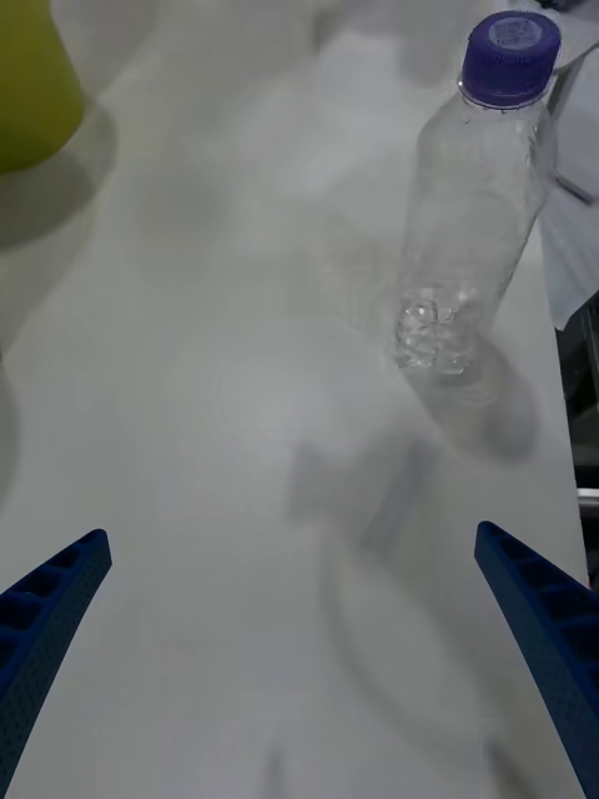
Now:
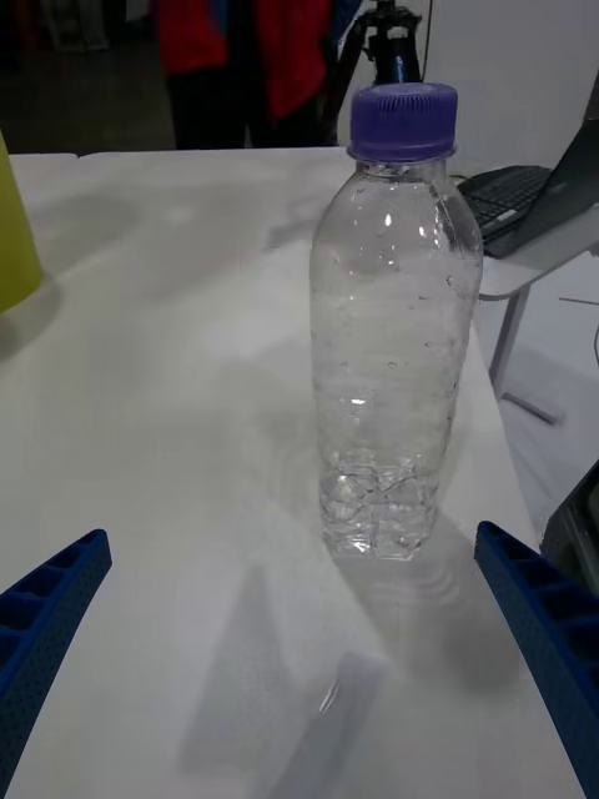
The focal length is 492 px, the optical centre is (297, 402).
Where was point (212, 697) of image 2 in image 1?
[327, 467]
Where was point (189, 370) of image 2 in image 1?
[260, 206]
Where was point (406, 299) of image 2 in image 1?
[489, 209]
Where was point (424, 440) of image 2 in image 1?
[486, 298]
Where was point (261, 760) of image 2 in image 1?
[363, 500]
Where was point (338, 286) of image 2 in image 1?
[437, 198]
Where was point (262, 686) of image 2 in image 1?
[359, 459]
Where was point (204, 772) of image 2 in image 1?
[328, 507]
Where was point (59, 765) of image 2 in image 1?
[238, 506]
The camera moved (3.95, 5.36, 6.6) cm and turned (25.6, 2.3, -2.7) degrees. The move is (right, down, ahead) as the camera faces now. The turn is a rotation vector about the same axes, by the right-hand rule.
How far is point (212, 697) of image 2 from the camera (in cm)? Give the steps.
Same point in image 1: (327, 467)
Lens distortion: small
Corrected for the turn = (327, 467) rotated by (-25.6, -2.3, 2.7) degrees = (301, 724)
Shift in x = 301 - 212 = 89 px
Pixels from centre = 301 - 297 = 4 px
Depth = (focal length * move right - pixels from centre * move ahead) / shift = (492 * 3.95 - 4 * 6.6) / 89 = (1943.4 - 26.4) / 89 = 1917 / 89 = 21.5 cm
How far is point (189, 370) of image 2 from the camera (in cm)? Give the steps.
Same point in image 1: (260, 206)
Lens distortion: small
Corrected for the turn = (260, 206) rotated by (-25.6, -2.3, 2.7) degrees = (247, 433)
Shift in y = 433 - 370 = 63 px
Pixels from centre = 433 - 402 = 31 px
Depth = (focal length * move down - pixels from centre * move ahead) / shift = (492 * 5.36 - 31 * 6.6) / 63 = (2637.12 - 204.6) / 63 = 2432.52 / 63 = 38.6 cm
